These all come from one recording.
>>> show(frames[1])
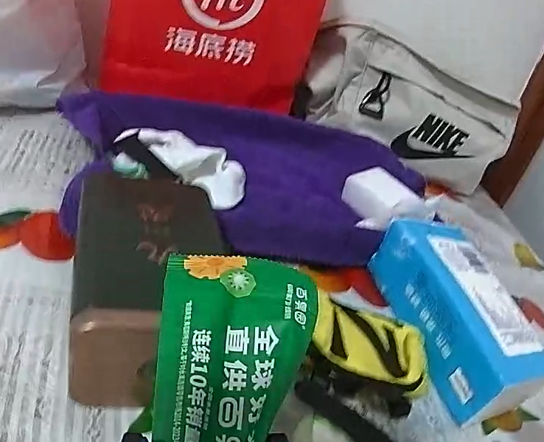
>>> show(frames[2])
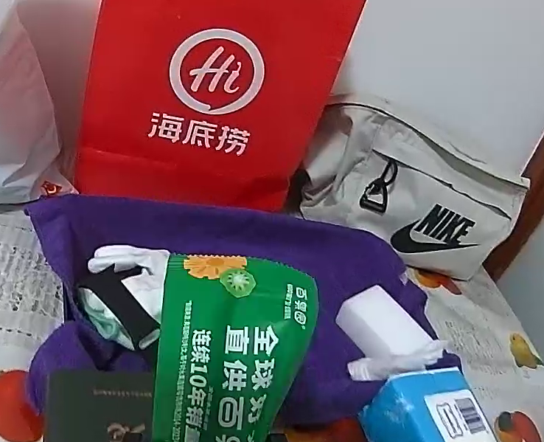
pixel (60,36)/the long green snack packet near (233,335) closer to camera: the long green snack packet near (233,335)
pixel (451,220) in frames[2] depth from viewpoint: 0.542 metres
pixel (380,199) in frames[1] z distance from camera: 0.415 metres
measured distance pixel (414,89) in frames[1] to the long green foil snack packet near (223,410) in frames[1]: 0.546 metres
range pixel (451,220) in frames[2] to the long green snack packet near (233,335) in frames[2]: 0.504 metres
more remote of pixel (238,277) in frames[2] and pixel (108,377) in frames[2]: pixel (108,377) in frames[2]
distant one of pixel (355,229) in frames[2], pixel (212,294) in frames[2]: pixel (355,229) in frames[2]
